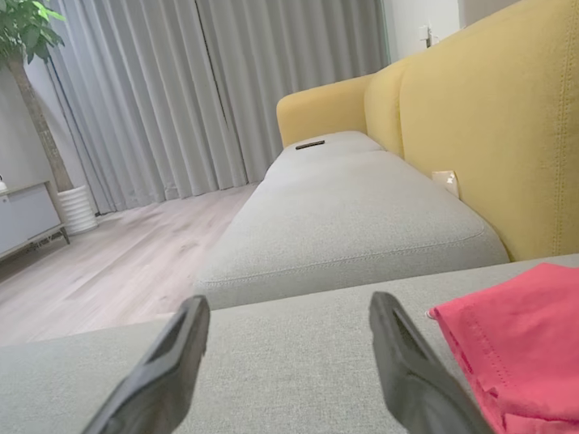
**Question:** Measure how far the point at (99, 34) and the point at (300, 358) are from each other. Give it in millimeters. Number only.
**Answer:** 4225

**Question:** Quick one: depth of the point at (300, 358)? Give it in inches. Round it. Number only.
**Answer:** 13

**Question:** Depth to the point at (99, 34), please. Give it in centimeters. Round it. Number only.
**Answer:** 377

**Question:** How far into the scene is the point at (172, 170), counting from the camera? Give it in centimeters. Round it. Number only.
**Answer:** 403

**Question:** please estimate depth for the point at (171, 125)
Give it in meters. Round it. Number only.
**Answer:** 3.92

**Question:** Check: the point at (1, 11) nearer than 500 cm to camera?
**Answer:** yes

